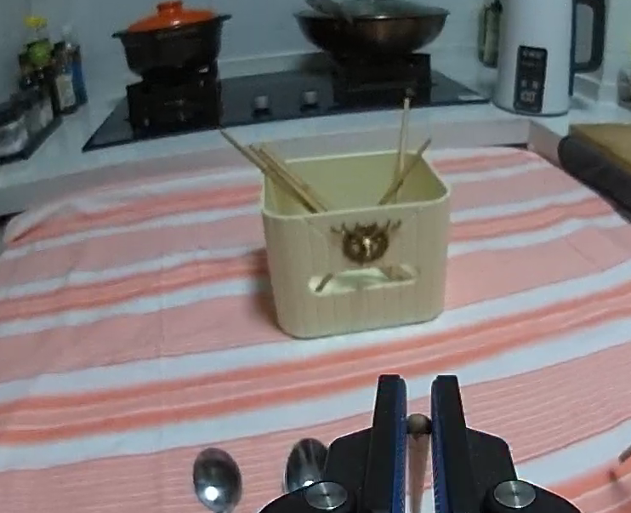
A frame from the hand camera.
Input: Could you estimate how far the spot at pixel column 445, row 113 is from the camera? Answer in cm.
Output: It's 87.1 cm away.
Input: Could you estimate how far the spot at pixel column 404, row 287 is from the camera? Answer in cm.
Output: It's 46.1 cm away.
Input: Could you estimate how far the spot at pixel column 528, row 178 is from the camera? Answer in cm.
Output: It's 73.9 cm away.
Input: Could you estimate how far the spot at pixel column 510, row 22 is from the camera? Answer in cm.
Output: It's 80.2 cm away.
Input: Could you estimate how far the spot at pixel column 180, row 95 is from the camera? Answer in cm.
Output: It's 98.8 cm away.
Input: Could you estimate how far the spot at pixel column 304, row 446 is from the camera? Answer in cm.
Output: It's 34.6 cm away.
